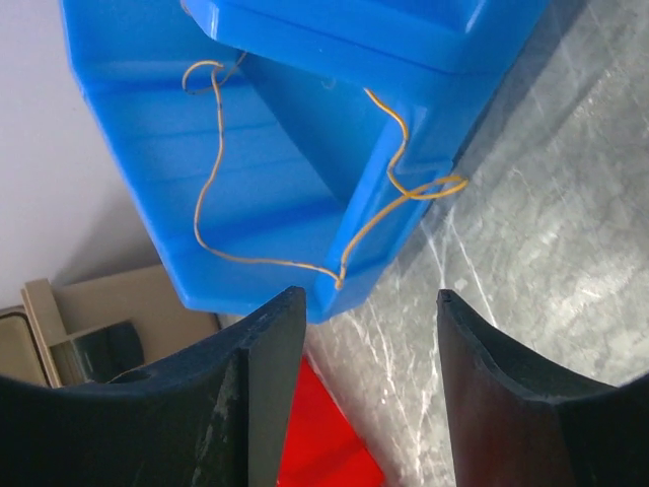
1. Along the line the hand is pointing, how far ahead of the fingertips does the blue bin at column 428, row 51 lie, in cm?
Approx. 4.3 cm.
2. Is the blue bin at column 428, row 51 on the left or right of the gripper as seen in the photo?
Right!
